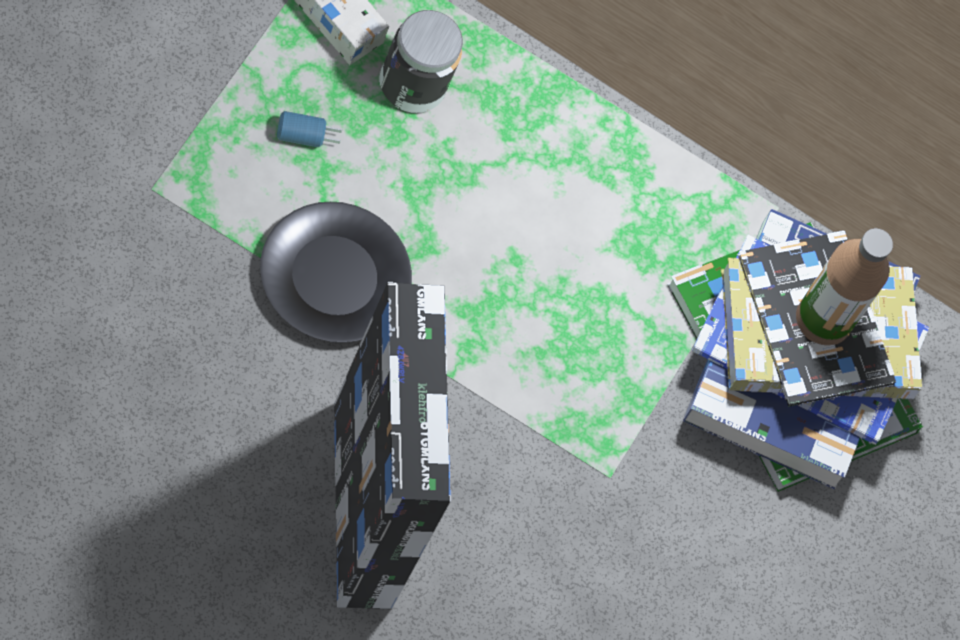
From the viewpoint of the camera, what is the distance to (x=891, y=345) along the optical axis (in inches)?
154.63

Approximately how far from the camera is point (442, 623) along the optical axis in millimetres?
3814

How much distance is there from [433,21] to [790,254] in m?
0.435

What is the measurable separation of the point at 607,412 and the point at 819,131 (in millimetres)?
1286

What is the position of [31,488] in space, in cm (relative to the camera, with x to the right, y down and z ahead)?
(-43.9, 16.5, 378.4)

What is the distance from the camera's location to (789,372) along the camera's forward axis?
3882 millimetres

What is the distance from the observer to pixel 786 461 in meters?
3.926

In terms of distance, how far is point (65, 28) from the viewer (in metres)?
3.991

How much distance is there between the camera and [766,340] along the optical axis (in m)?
3.900

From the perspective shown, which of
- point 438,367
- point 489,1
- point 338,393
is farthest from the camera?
point 489,1

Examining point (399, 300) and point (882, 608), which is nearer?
point (399, 300)

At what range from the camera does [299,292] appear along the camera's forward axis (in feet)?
12.859

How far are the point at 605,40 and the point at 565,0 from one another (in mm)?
76

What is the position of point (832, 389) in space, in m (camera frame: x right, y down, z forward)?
(0.354, 0.070, 3.884)

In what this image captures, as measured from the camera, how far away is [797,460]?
3.915 meters

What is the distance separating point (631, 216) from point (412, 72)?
0.282 meters

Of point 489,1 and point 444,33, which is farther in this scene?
point 489,1
